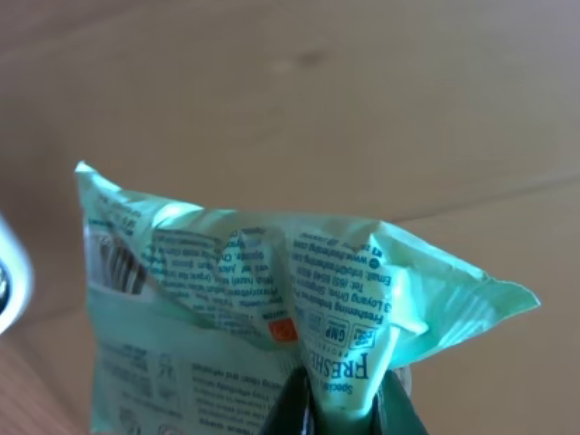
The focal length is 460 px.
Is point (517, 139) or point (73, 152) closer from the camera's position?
point (517, 139)

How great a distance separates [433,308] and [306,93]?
0.600 ft

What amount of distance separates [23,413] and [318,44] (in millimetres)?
279

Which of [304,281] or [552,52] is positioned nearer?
[304,281]

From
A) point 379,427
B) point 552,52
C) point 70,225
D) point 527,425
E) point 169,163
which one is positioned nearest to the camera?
point 379,427

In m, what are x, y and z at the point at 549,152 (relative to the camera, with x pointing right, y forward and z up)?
(0.145, 0.239, 0.037)

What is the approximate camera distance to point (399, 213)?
272mm

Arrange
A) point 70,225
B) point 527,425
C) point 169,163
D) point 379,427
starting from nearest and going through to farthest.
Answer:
point 379,427
point 169,163
point 70,225
point 527,425

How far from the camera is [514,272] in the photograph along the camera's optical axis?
0.901 ft

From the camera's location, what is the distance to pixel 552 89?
22.4cm

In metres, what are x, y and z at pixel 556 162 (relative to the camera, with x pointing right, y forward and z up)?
(0.150, 0.240, 0.031)

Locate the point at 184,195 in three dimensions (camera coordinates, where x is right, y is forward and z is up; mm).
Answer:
(-62, 281, 13)

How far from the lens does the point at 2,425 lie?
27.9 centimetres

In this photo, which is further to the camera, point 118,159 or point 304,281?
point 118,159

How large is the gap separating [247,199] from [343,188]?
0.06 meters

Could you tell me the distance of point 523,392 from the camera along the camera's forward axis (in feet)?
1.03

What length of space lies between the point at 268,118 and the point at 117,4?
9.1 cm

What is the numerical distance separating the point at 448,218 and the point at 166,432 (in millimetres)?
208

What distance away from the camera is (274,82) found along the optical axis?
0.809 feet

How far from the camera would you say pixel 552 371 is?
0.991ft

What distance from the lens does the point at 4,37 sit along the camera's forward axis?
25.1 cm

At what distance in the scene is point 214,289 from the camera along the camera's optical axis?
0.10 m

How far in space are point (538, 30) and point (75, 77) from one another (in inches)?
9.46
